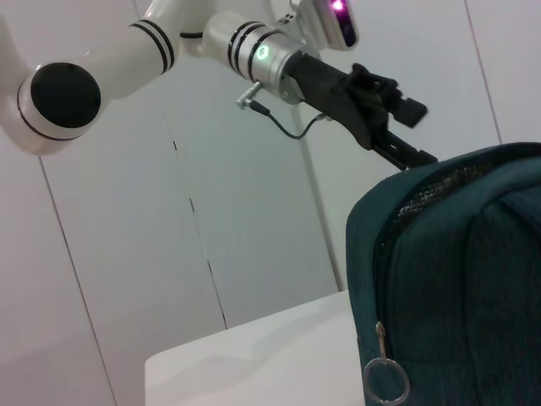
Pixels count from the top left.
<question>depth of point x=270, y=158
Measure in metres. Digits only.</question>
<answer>1.40</answer>
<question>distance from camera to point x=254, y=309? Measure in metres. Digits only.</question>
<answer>1.42</answer>
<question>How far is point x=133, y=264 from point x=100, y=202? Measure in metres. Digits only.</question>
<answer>0.19</answer>
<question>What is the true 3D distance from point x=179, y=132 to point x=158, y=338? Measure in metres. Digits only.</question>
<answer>0.56</answer>
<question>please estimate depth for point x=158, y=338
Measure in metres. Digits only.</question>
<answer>1.40</answer>
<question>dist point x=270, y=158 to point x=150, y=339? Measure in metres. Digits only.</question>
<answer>0.59</answer>
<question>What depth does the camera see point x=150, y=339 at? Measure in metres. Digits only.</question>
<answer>1.39</answer>
